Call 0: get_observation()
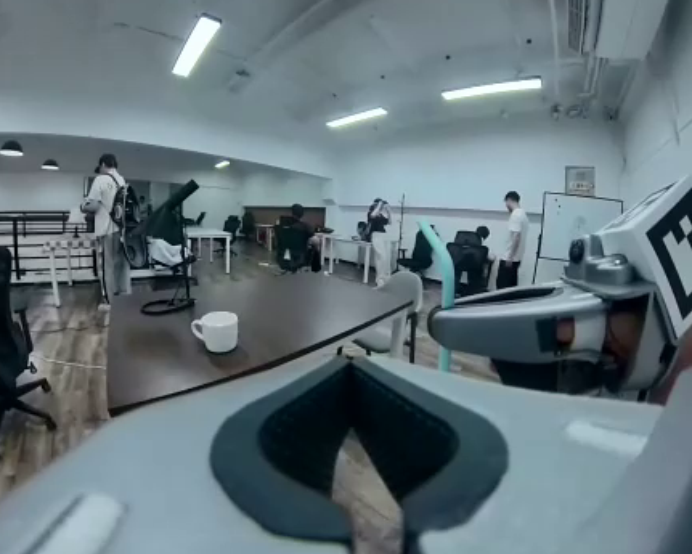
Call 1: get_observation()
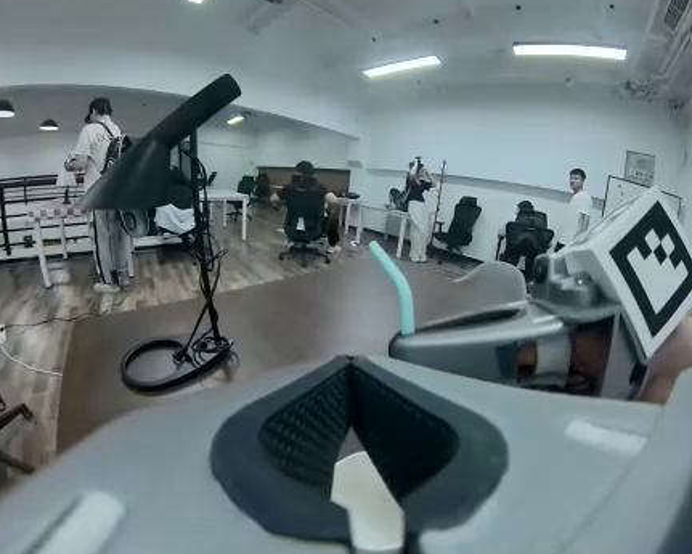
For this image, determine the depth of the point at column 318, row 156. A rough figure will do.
4.8 m
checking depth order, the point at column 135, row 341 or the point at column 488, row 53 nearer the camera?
the point at column 135, row 341
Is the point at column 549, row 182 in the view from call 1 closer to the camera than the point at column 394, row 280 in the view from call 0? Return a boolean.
false
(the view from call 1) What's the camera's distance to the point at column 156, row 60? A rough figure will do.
1.8 m
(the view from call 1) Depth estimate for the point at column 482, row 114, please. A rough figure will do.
2.9 m
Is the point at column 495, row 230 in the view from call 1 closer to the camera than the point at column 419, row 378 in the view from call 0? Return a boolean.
false
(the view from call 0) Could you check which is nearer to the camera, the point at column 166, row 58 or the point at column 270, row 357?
the point at column 270, row 357
